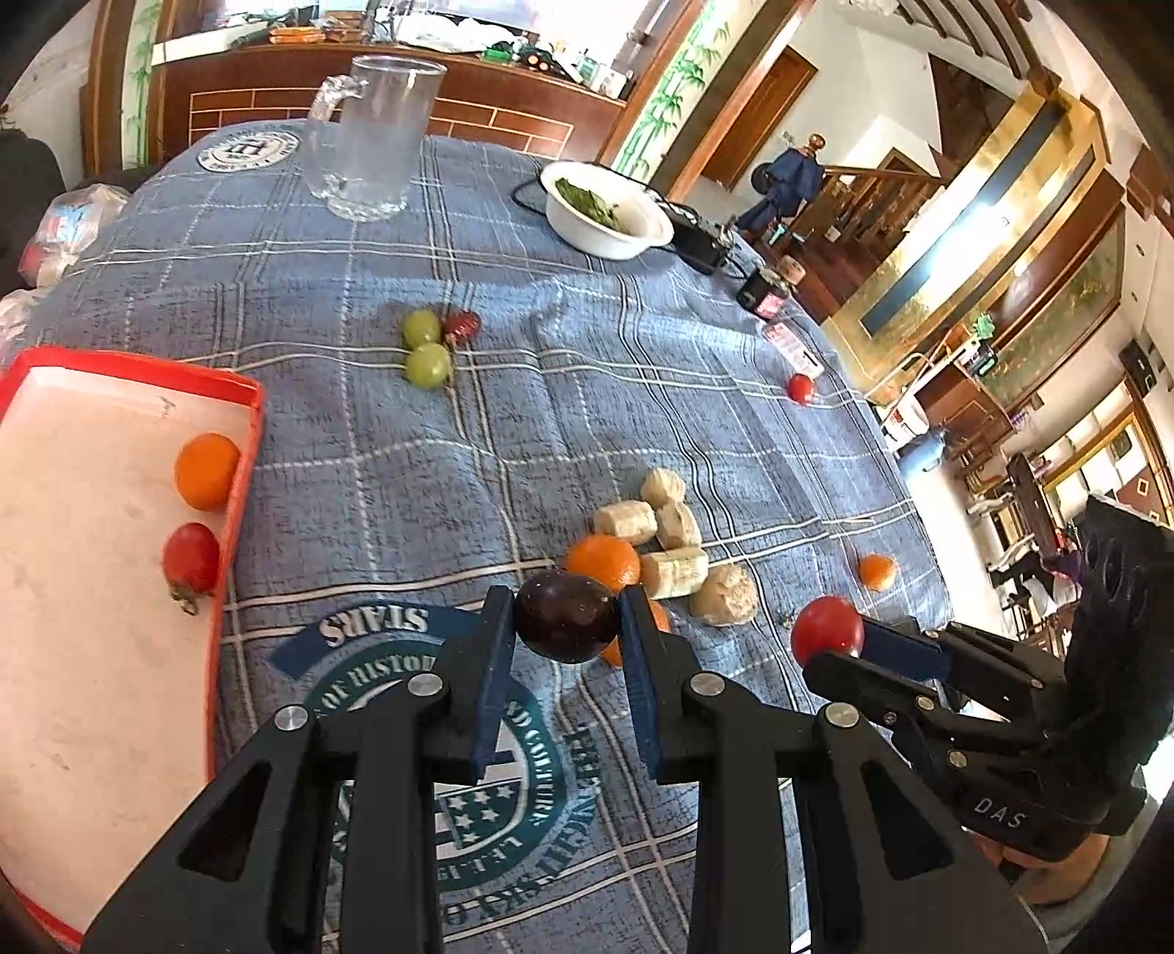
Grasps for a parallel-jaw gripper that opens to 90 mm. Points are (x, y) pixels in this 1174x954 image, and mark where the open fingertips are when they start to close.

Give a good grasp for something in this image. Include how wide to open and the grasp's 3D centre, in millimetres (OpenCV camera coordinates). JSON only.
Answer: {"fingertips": [[387, 363], [465, 380]], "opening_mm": 49, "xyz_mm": [-82, -66, 257]}

